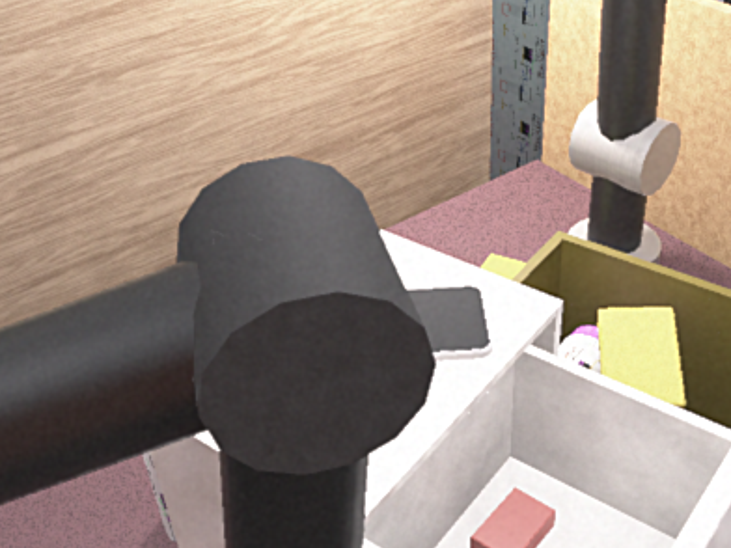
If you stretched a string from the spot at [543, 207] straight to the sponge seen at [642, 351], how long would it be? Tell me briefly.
Best guess: 49.6 cm.
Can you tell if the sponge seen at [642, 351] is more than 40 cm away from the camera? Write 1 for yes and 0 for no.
1
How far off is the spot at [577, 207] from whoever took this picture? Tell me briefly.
Approximately 133.4 cm.
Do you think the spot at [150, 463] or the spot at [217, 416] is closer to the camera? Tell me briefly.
Pretty sure it's the spot at [217, 416].
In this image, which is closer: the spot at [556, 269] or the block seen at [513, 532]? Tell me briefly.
Looks like the block seen at [513, 532].
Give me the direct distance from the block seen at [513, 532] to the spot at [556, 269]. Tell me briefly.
Best guess: 39.0 cm.
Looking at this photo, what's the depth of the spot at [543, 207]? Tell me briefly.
Its depth is about 133.9 cm.
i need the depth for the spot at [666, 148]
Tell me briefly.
Depth: 109.8 cm.
